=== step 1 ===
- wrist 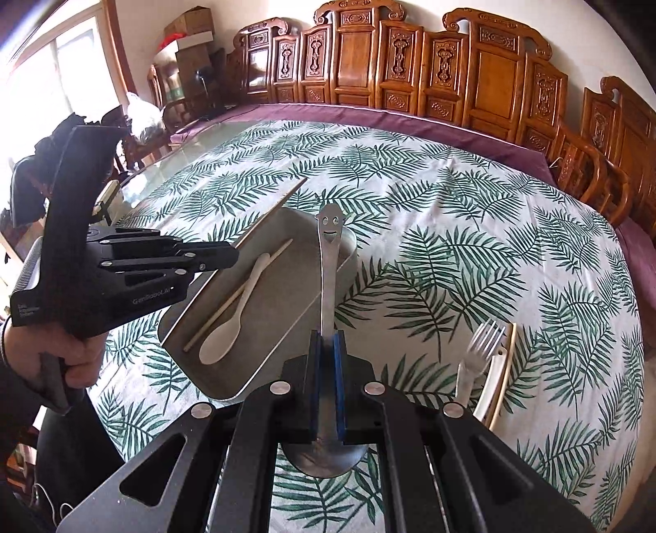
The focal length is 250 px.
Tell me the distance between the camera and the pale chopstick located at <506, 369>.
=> 19.3 cm.
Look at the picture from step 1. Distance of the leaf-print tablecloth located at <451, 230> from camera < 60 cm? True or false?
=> true
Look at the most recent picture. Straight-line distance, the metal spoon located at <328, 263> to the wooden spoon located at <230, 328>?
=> The distance is about 15.8 cm.
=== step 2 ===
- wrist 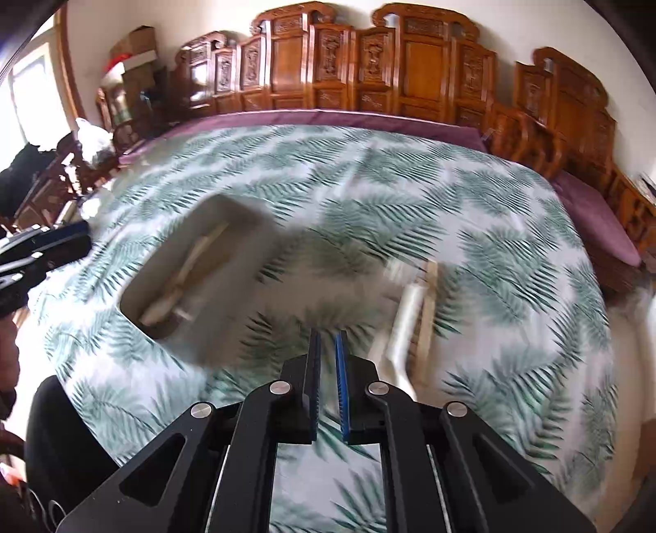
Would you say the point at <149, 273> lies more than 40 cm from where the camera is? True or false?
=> false
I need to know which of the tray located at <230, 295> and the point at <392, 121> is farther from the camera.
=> The point at <392, 121> is the more distant one.
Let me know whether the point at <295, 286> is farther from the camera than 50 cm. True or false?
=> false
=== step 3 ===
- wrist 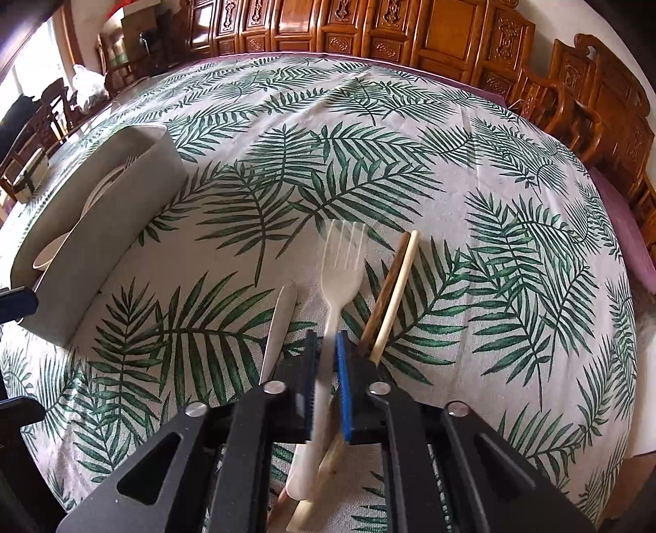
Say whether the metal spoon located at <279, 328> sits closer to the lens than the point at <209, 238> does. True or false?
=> true
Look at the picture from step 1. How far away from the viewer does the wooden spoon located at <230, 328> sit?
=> About 24.9 cm from the camera.
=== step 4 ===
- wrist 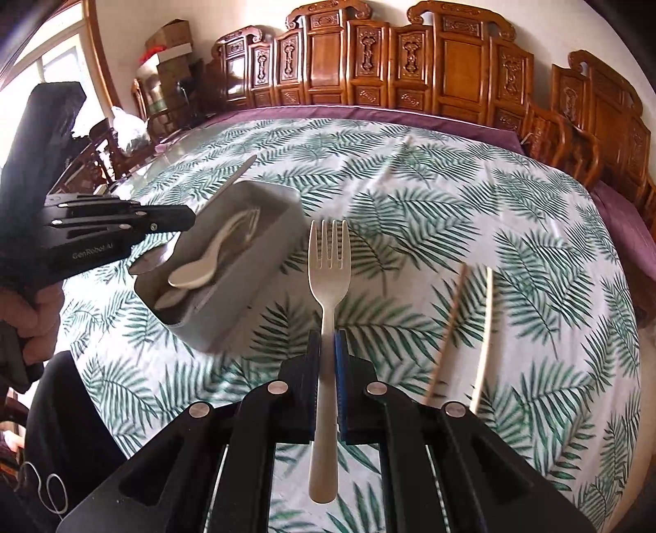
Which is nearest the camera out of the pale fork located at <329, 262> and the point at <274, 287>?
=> Looks like the pale fork located at <329, 262>.
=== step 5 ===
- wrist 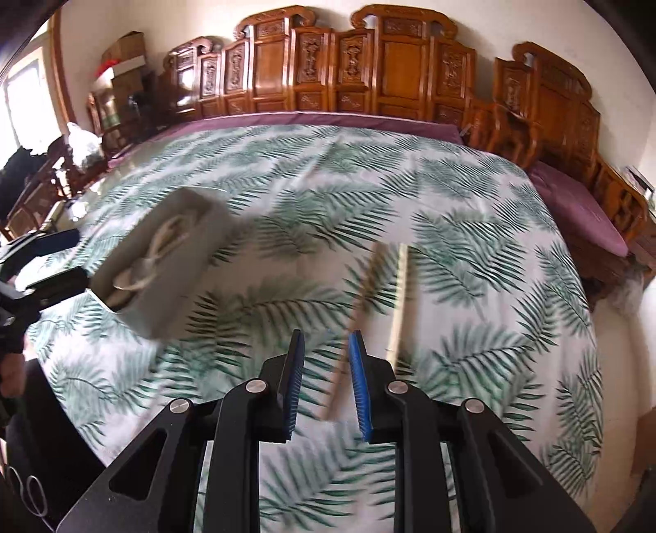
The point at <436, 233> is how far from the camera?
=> Maybe 31.2 cm.
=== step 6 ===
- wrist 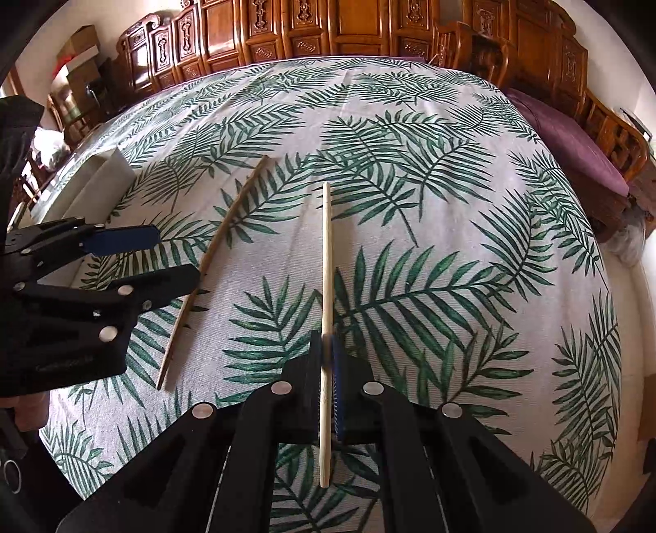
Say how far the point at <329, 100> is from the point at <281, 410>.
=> They're about 33.8 cm apart.
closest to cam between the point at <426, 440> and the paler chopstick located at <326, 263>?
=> The point at <426, 440> is closest.
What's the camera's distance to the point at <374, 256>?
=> I'd say 15.2 cm.
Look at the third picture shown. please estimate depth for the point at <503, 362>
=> Estimated at 12.1 cm.
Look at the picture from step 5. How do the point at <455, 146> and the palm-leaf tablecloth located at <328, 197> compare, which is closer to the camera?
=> The palm-leaf tablecloth located at <328, 197> is nearer.
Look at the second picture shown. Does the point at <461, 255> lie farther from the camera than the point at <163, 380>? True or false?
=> true
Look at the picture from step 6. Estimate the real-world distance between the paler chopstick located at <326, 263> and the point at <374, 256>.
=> Straight line: 3.0 cm.
